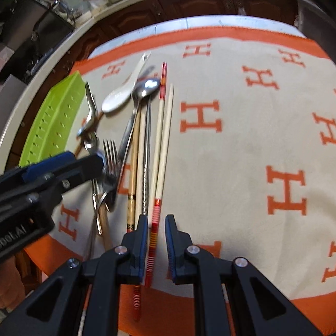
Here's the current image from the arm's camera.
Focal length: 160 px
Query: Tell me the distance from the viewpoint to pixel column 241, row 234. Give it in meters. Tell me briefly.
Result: The range from the camera to pixel column 241, row 234 is 0.118 meters.
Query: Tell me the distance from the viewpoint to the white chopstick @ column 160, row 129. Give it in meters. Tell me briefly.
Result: The range from the camera to the white chopstick @ column 160, row 129 is 0.180 meters.
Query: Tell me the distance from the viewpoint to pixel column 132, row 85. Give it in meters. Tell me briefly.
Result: The range from the camera to pixel column 132, row 85 is 0.214 meters.
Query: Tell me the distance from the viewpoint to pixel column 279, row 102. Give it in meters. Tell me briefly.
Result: The range from the camera to pixel column 279, row 102 is 0.143 meters.
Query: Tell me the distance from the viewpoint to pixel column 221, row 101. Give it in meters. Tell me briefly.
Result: The range from the camera to pixel column 221, row 101 is 0.167 meters.
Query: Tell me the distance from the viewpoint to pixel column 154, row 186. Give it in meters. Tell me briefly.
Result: The range from the camera to pixel column 154, row 186 is 0.159 meters.
